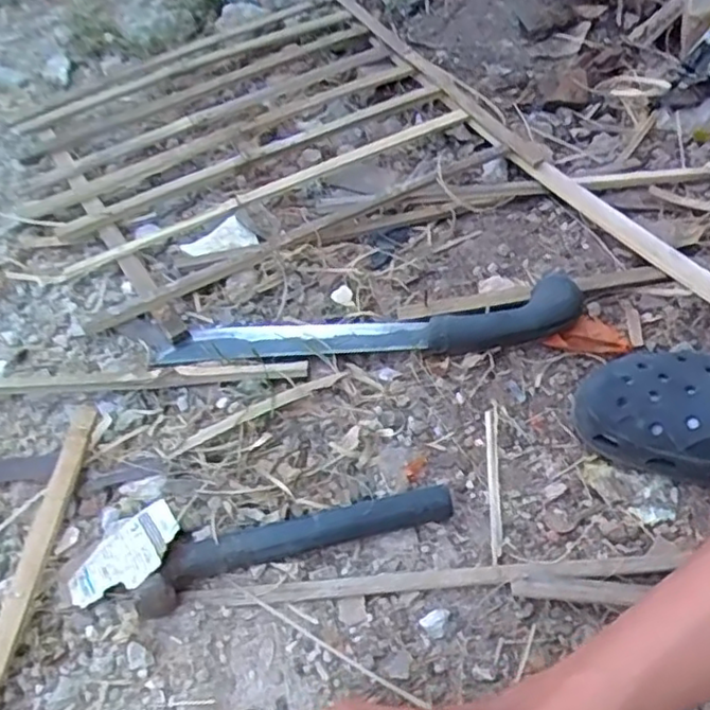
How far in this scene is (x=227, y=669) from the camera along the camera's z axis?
470 millimetres

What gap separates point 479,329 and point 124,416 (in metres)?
0.316

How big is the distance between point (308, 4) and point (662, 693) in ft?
3.449

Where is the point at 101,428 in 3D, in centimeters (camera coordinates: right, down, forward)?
(-21.8, 6.3, 60.6)

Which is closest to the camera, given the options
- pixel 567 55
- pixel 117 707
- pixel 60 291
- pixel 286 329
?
pixel 117 707

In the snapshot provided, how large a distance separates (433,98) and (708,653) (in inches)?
28.74

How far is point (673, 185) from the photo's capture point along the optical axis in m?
0.760

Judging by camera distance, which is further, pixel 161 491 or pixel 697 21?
pixel 697 21

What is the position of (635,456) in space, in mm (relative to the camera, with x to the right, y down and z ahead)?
(213, 77, 524)

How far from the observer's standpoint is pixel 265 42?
100.9 cm

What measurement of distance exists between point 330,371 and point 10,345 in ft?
1.049

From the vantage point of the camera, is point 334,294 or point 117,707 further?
point 334,294

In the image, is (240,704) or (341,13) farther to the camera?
(341,13)

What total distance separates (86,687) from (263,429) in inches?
8.66

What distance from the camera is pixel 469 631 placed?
475 mm

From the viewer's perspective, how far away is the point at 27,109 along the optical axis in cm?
90.0

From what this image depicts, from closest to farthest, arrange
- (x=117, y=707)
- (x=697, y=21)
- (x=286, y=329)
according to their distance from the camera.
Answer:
1. (x=117, y=707)
2. (x=286, y=329)
3. (x=697, y=21)

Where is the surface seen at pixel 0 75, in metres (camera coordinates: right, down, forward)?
(-0.494, -0.389, 0.996)

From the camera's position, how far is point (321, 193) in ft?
2.711

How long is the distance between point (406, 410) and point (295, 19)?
722 millimetres

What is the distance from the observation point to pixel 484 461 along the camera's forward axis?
0.563 m

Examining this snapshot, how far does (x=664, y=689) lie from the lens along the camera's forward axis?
336 millimetres

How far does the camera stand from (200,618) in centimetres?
48.5
